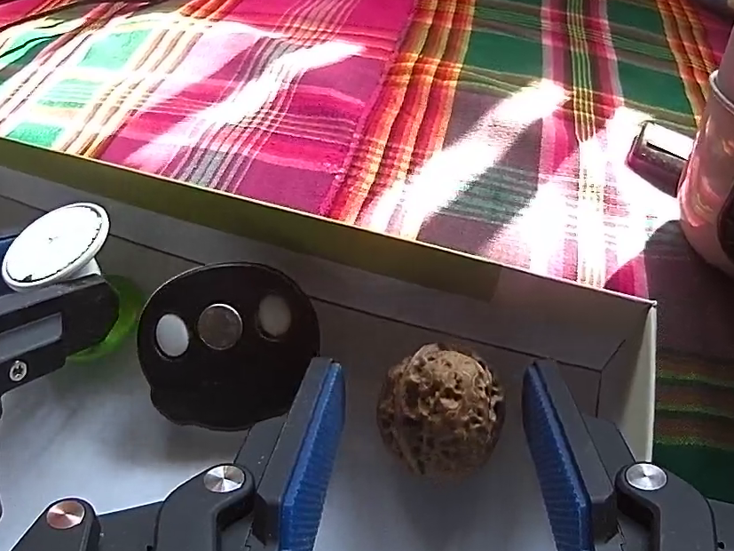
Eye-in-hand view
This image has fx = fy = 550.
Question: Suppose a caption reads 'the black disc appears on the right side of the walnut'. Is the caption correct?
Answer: no

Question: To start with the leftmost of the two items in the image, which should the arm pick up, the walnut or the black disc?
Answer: the black disc

